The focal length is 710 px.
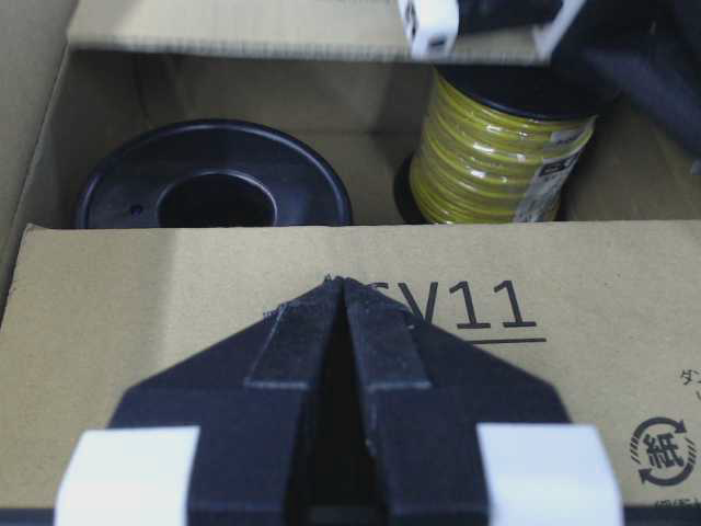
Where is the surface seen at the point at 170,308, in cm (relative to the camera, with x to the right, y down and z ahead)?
(-4.2, 0.9, 16.9)

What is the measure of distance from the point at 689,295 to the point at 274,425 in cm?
13.7

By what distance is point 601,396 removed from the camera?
6.39 inches

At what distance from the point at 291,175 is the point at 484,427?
0.552 ft

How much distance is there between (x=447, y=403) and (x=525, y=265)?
0.10 metres

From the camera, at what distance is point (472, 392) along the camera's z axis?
0.310 feet

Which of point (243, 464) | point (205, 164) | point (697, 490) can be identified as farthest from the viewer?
point (205, 164)

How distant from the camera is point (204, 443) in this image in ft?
0.27

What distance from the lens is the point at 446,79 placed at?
0.25m

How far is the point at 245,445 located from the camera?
8.3 centimetres

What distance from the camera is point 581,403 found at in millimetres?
161

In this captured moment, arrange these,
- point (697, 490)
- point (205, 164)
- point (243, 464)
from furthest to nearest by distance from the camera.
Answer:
point (205, 164) > point (697, 490) > point (243, 464)

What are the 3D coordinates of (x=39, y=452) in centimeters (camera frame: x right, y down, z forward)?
(-6.4, 3.7, 14.8)

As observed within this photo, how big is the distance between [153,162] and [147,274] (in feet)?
0.24

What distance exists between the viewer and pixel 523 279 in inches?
7.12

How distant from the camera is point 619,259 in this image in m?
0.19

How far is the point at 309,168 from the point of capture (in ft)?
0.80

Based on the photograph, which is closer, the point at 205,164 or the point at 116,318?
the point at 116,318

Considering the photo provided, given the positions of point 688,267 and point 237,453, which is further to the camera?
point 688,267

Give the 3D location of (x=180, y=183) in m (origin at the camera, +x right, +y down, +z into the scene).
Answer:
(-0.055, -0.029, 0.235)

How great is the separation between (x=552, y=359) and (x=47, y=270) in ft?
0.41

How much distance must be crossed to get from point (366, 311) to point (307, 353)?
0.87 inches

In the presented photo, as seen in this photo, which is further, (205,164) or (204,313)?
(205,164)
